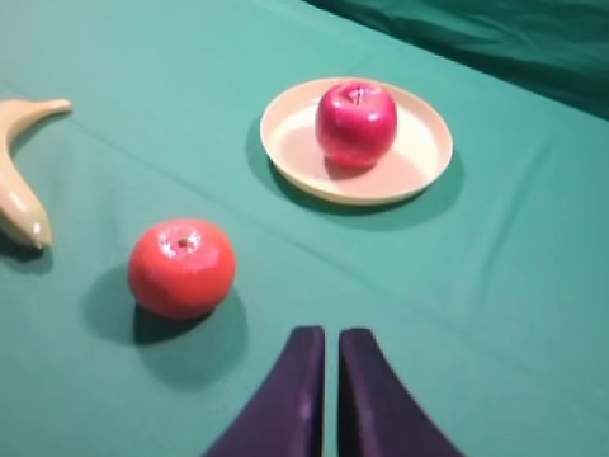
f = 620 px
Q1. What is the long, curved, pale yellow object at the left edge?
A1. A banana

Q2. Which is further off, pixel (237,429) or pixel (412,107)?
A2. pixel (412,107)

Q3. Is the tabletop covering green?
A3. Yes, it's green.

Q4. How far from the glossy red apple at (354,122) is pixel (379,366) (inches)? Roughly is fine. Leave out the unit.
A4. 18

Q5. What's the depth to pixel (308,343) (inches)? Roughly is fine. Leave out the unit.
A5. 4

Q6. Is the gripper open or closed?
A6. The gripper is nearly closed, with only a thin gap between its fingers.

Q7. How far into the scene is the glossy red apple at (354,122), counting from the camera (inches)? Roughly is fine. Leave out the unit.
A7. 21

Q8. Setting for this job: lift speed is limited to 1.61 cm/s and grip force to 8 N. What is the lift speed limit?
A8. 1.61 cm/s

